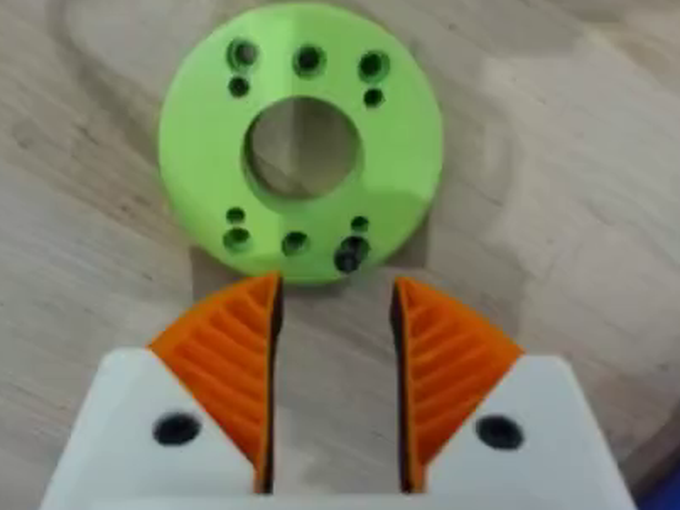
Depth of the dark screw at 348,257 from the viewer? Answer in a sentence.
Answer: The z-distance from the camera to the dark screw at 348,257 is 20.2 centimetres.
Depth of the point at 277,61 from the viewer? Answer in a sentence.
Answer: The z-distance from the camera to the point at 277,61 is 17.4 centimetres.
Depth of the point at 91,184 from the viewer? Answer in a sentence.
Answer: The z-distance from the camera to the point at 91,184 is 20.5 centimetres.
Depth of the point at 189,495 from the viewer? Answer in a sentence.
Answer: The z-distance from the camera to the point at 189,495 is 9.8 centimetres.
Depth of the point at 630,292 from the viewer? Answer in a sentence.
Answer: The z-distance from the camera to the point at 630,292 is 23.6 centimetres.
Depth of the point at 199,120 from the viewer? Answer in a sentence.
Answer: The z-distance from the camera to the point at 199,120 is 18.0 centimetres.
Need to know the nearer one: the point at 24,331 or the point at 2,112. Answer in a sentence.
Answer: In this photo, of the point at 24,331 and the point at 2,112, the one closer to the camera is the point at 2,112.
